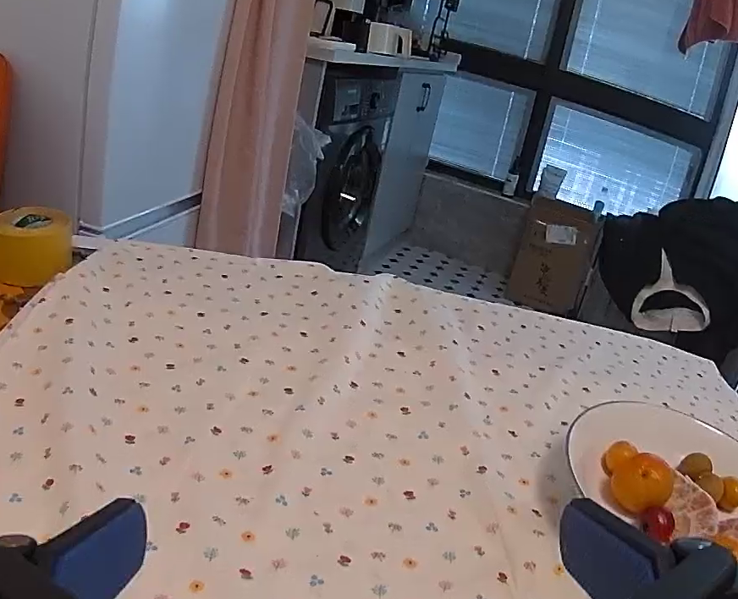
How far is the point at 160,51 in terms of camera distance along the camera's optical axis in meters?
1.014

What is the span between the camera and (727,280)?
1203 millimetres

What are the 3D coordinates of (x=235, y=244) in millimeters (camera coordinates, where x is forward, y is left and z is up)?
(1392, 297, 126)

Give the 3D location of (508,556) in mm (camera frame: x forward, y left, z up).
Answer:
(333, -80, -145)

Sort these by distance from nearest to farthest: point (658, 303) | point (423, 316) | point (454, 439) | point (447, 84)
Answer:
point (454, 439), point (423, 316), point (658, 303), point (447, 84)

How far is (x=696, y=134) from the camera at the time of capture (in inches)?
99.11

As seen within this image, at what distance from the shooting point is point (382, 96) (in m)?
2.093

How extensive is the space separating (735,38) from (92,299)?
7.035 ft

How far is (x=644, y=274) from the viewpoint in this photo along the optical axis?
128.4cm

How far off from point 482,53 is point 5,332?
2778 mm

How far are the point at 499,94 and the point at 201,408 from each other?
2.754 metres

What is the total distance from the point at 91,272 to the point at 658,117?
2.697m

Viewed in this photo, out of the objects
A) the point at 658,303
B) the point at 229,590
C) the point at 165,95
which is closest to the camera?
the point at 229,590

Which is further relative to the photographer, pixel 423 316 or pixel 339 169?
pixel 339 169

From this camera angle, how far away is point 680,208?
1.316 metres

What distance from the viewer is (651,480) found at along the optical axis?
370 millimetres

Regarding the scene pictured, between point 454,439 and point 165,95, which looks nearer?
point 454,439

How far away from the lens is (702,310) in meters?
1.230

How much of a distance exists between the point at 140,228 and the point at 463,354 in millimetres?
808

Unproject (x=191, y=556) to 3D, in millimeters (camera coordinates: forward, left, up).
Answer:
(289, 89, -127)

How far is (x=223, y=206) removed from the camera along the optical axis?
4.416 feet

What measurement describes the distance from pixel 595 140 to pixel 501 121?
1.494ft

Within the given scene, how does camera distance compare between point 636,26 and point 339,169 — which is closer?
point 339,169
